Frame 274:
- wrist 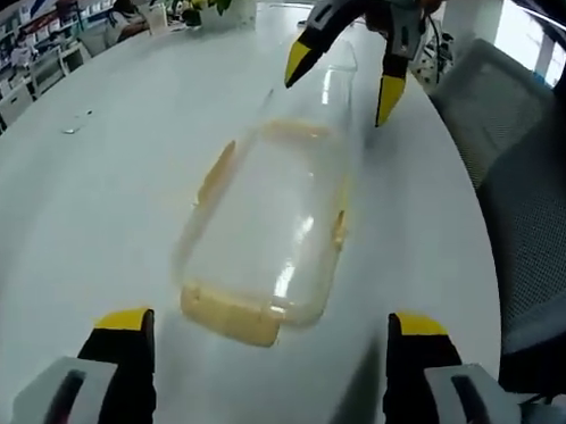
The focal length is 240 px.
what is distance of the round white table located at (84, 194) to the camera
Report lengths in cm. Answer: 19.4 cm
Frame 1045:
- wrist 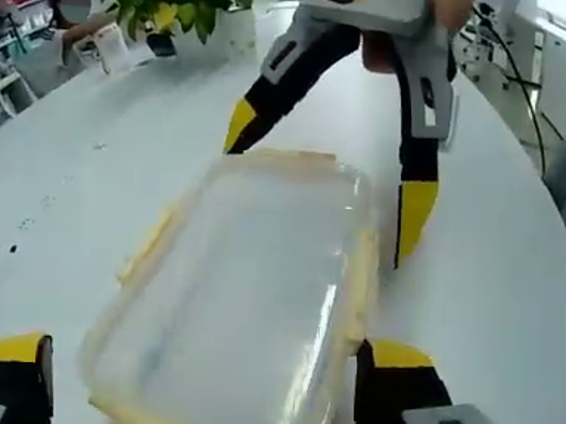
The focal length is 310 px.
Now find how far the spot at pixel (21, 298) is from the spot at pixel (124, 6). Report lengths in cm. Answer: 59.7 cm
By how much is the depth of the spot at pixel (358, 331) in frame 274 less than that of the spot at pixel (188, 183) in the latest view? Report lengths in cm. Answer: 17.8 cm
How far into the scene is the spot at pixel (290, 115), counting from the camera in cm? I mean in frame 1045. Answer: 40.8 cm
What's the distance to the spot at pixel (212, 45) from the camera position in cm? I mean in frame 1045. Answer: 59.2 cm
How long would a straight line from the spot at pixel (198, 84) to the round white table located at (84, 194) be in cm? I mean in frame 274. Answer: 24.7 cm
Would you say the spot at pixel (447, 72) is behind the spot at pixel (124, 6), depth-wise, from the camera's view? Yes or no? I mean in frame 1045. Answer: no
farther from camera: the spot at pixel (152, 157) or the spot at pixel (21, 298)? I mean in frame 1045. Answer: the spot at pixel (152, 157)
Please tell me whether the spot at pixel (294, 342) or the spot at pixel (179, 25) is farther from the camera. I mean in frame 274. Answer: the spot at pixel (179, 25)
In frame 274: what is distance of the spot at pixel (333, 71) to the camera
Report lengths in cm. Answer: 37.8 cm
